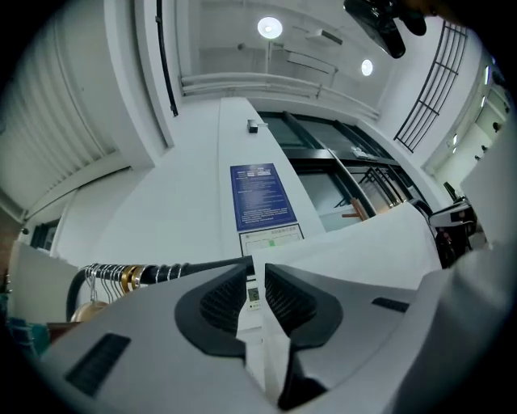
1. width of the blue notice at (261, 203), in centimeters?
28.5 cm
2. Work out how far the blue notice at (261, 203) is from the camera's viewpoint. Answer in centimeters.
63.5 cm
